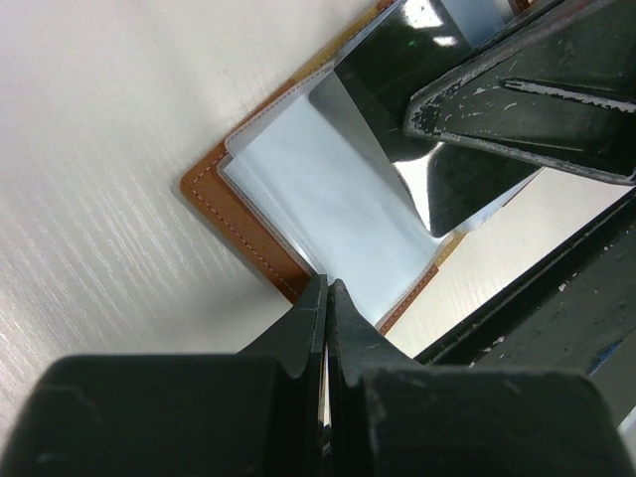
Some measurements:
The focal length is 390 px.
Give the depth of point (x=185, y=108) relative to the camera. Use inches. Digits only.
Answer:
5
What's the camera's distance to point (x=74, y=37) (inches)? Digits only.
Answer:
4
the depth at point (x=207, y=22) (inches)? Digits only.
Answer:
5
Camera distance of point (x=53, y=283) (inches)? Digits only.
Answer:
5
